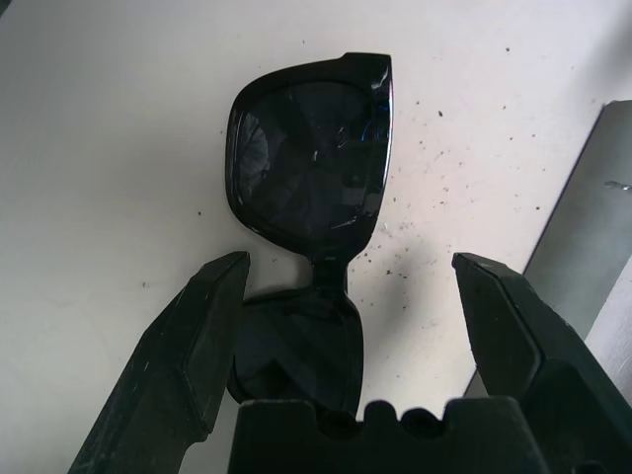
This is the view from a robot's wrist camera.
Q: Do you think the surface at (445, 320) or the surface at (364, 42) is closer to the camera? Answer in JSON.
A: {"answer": "surface at (364, 42)"}
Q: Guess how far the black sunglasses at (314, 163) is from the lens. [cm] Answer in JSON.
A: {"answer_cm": 12.3}
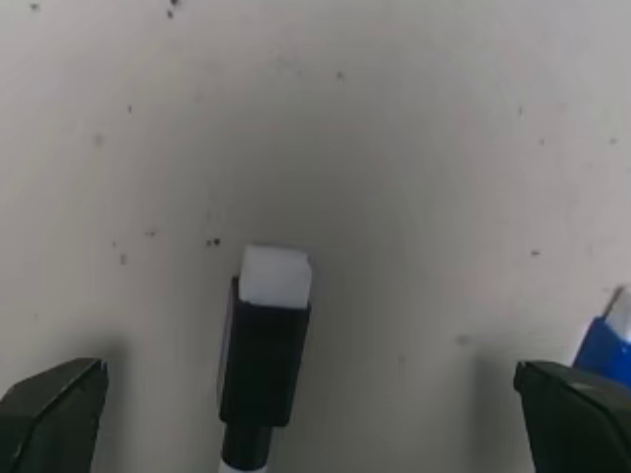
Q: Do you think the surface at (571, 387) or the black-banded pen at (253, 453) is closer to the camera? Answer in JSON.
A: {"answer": "surface at (571, 387)"}
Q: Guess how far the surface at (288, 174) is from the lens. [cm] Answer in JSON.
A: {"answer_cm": 14.0}
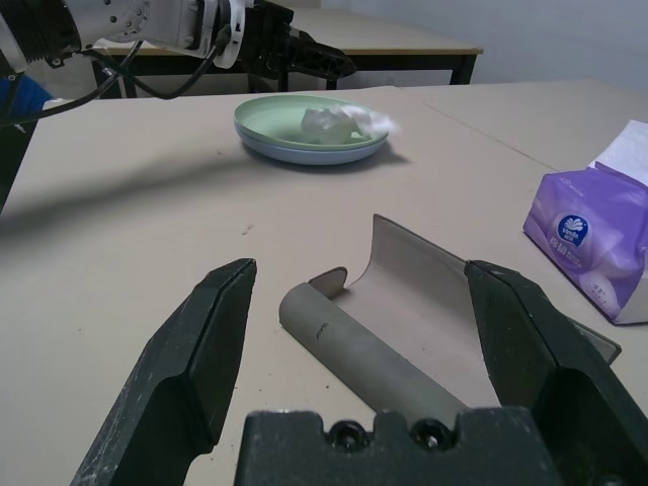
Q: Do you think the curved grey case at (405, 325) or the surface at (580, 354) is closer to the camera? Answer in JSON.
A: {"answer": "surface at (580, 354)"}
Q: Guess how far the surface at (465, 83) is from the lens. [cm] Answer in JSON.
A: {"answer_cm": 159.1}
